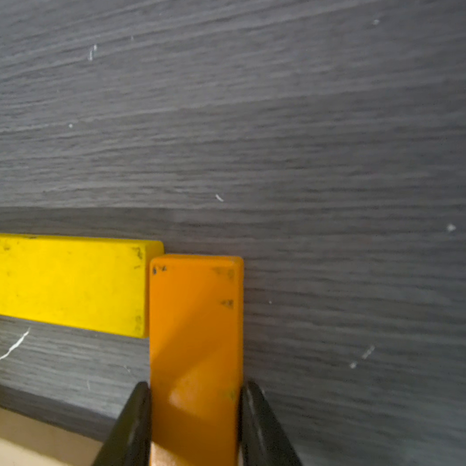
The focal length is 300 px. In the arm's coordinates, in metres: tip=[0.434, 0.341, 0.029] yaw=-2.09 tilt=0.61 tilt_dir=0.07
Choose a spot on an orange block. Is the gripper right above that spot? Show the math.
Orange block: pixel (195, 326)
Going straight down, the gripper lands at: (203, 395)
Offset right in the image ~ 0.002 m
Offset up in the image ~ 0.023 m
Image right, in the arm's axes = (cos(yaw), sin(yaw)) = (cos(-2.09), sin(-2.09)) = (-0.496, -0.868)
Image up, in the arm's axes = (-sin(yaw), cos(yaw)) = (0.868, -0.496)
Move = offset right * image right + offset up * image up = 0.002 * (-0.496, -0.868) + 0.023 * (0.868, -0.496) = (0.019, -0.013) m
Goal = tip + move = (0.434, 0.341) + (0.019, -0.013) = (0.453, 0.328) m
Length of the move = sqrt(0.019**2 + (-0.013)**2) = 0.023 m
Lined up (within 0.02 m)? 0.023 >= 0.02, so no
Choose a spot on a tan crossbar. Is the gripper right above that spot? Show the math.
Tan crossbar: pixel (12, 446)
Going straight down, the gripper lands at: (203, 395)
Offset right in the image ~ -0.079 m
Offset up in the image ~ -0.031 m
Image right, in the arm's axes = (cos(yaw), sin(yaw)) = (cos(-2.09), sin(-2.09)) = (-0.496, -0.868)
Image up, in the arm's axes = (-sin(yaw), cos(yaw)) = (0.868, -0.496)
Move = offset right * image right + offset up * image up = -0.079 * (-0.496, -0.868) + (-0.031) * (0.868, -0.496) = (0.012, 0.084) m
Goal = tip + move = (0.434, 0.341) + (0.012, 0.084) = (0.446, 0.425) m
Length of the move = sqrt(0.012**2 + 0.084**2) = 0.085 m
Lined up (within 0.02 m)? 0.085 >= 0.02, so no
